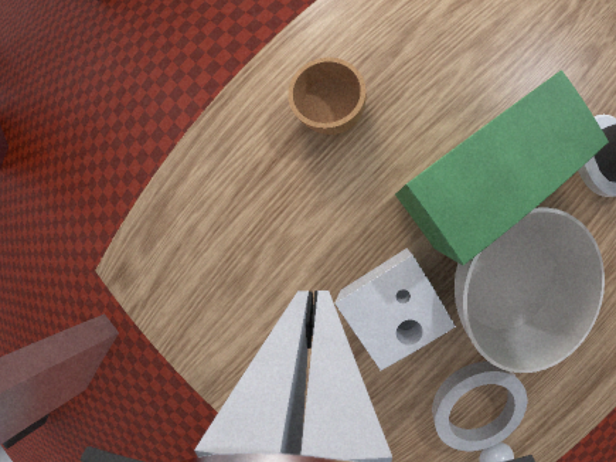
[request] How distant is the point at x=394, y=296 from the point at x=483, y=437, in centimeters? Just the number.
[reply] 21.1
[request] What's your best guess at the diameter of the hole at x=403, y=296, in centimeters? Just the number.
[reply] 1.2
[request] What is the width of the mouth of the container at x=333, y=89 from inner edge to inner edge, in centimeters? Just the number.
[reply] 6.0
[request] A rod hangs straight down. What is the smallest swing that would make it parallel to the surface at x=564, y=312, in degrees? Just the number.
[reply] 11
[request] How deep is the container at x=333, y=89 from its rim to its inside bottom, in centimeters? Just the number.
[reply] 3.5
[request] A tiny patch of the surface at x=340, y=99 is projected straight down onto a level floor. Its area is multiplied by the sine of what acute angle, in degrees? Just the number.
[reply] 90
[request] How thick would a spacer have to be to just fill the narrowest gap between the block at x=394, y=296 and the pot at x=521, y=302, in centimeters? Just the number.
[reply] 0.6
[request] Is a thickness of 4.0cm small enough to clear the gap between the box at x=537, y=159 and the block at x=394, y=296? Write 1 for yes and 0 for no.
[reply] 0
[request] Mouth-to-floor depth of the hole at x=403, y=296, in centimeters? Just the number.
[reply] 1.6
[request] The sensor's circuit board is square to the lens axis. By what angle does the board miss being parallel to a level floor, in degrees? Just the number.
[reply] 12
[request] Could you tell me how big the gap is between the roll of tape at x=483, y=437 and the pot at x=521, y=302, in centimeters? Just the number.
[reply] 2.8
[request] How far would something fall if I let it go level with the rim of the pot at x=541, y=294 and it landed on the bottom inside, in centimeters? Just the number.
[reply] 7.1
